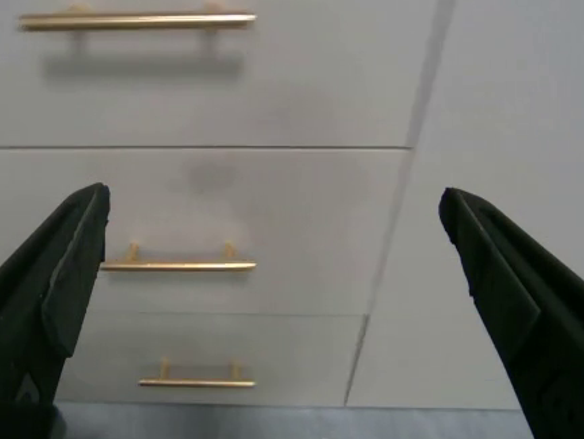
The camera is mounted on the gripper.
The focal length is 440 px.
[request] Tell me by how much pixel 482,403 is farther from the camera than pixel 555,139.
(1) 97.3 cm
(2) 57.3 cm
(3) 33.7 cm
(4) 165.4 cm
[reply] (3) 33.7 cm
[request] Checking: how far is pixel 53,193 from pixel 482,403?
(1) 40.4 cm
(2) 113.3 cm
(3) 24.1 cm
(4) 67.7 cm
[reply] (4) 67.7 cm
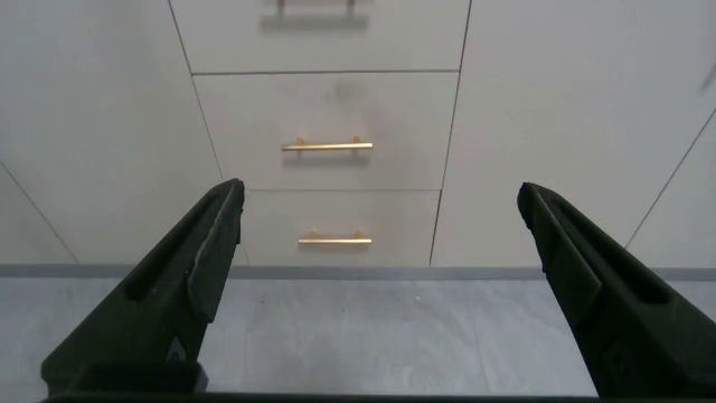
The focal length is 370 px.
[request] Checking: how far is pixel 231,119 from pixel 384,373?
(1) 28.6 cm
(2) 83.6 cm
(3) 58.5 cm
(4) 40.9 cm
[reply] (3) 58.5 cm
